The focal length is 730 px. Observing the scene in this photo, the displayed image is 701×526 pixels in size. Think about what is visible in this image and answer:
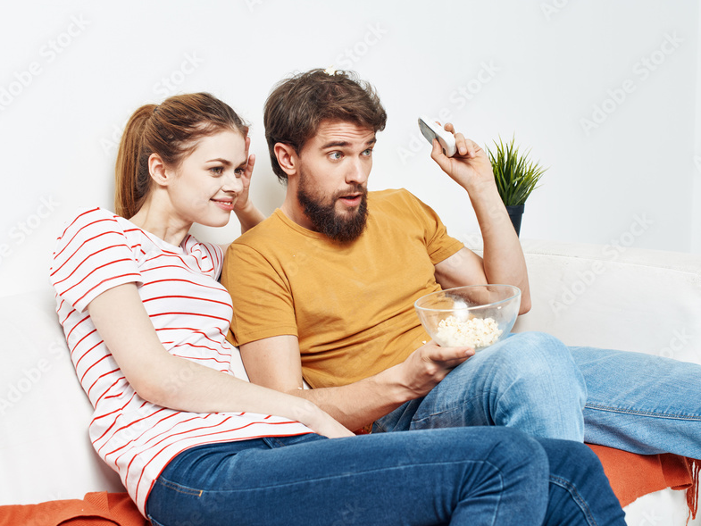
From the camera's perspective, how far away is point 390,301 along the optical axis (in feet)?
5.67

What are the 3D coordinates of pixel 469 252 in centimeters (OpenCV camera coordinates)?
(33, -3, 198)

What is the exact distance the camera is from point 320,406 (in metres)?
1.48

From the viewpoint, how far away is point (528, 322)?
6.58 ft

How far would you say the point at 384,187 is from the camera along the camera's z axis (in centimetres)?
237

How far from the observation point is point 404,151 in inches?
95.6

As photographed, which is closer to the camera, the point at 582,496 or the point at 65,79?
the point at 582,496

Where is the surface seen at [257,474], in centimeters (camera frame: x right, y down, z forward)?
(-14, 32, 111)

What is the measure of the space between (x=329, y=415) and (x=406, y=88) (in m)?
1.36

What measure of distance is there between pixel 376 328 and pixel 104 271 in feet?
2.12

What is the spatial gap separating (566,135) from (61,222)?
7.66ft

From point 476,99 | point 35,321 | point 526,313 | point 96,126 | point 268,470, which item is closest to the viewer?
point 268,470

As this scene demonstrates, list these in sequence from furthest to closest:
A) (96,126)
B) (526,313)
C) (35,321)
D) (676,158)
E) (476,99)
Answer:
(676,158) > (476,99) > (526,313) > (96,126) > (35,321)

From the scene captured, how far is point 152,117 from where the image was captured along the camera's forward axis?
1.56m

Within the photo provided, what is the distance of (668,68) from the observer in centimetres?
383

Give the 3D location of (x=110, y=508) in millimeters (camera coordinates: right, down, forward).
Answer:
(-416, 427, 1286)

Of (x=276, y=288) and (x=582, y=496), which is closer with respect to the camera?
(x=582, y=496)

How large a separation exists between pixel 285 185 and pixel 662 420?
115 centimetres

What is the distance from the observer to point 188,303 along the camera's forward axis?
57.8 inches

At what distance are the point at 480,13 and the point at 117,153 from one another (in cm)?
159

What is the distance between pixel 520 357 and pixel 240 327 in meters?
0.62

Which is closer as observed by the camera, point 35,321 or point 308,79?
point 35,321

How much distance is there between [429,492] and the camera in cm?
106
